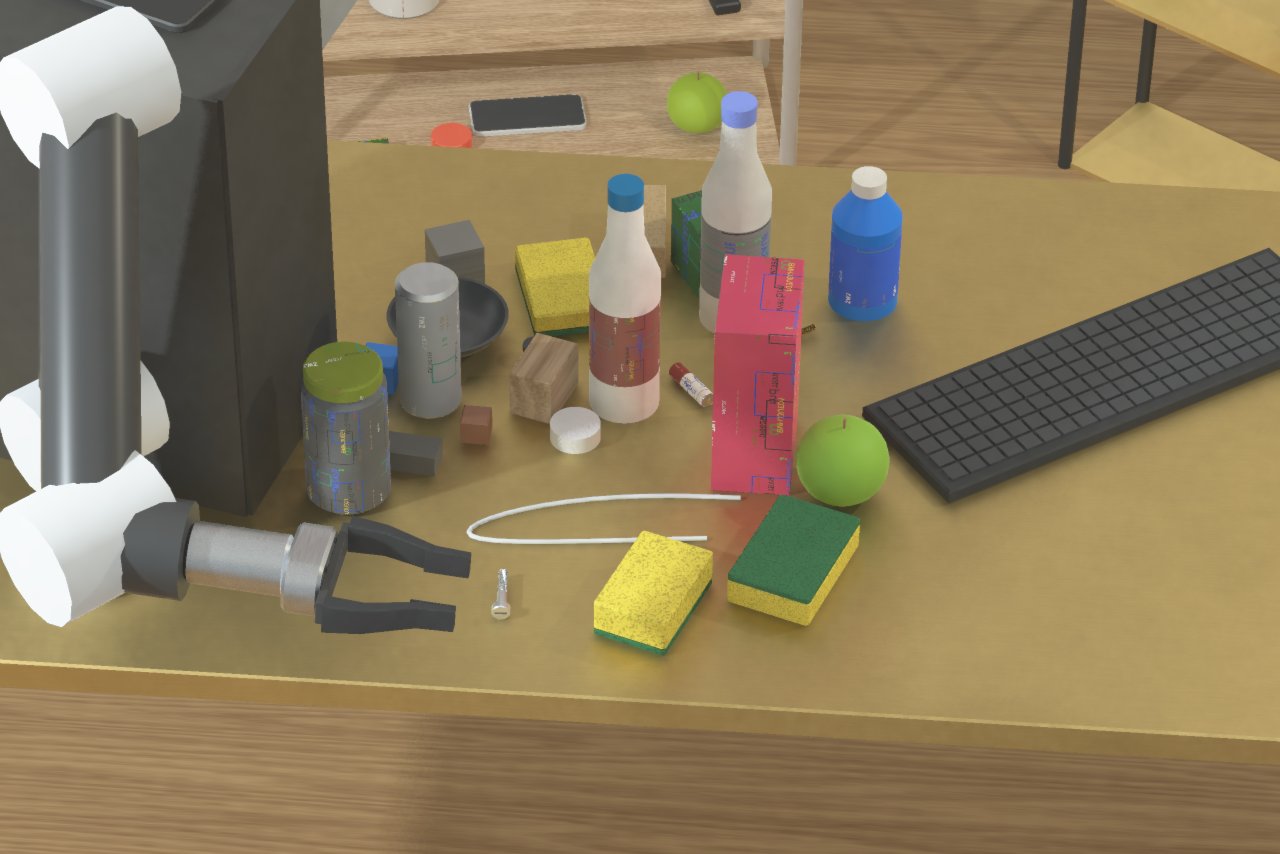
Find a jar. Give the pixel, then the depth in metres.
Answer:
[345,428], 3.323 metres

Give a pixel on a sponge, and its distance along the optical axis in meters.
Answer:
(556, 285), 3.585 meters

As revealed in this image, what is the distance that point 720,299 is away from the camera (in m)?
3.338

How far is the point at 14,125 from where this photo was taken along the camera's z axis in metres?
3.008

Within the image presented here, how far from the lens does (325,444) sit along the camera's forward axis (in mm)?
3338

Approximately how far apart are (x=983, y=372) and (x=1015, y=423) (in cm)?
7.1

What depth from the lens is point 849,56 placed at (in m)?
5.209

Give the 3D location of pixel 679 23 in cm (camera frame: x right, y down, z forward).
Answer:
(4.7, -47.6, 484.1)

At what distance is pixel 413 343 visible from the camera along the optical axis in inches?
135.02

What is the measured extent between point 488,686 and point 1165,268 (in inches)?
31.38

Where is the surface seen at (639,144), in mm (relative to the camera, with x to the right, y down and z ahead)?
(-1, -347, 5042)

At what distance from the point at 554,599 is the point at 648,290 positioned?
0.277 metres

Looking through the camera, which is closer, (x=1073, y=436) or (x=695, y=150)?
(x=1073, y=436)

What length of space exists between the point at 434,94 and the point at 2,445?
1762mm

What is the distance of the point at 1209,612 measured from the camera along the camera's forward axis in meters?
3.310

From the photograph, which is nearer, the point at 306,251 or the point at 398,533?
the point at 398,533

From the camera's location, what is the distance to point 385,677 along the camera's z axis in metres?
3.245

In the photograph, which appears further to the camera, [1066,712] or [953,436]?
[953,436]

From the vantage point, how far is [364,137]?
504.8 centimetres
